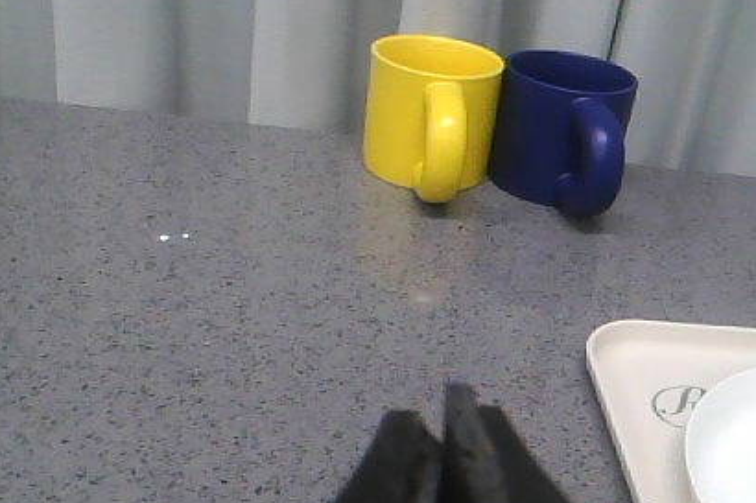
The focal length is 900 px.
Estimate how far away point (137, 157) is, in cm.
58.9
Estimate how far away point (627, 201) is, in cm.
62.7
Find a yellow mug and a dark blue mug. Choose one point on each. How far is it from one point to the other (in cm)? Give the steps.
Yellow mug: at (434, 83), depth ≈ 55.9 cm
Dark blue mug: at (567, 102), depth ≈ 56.4 cm
Offset in the image plane ≈ 8.4 cm
Depth offset = 56.4 − 55.9 = 0.5 cm
Total distance = √(offset in the image plane² + depth offset²) = √(8.4² + 0.5²) = 8.4 cm
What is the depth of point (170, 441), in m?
0.36
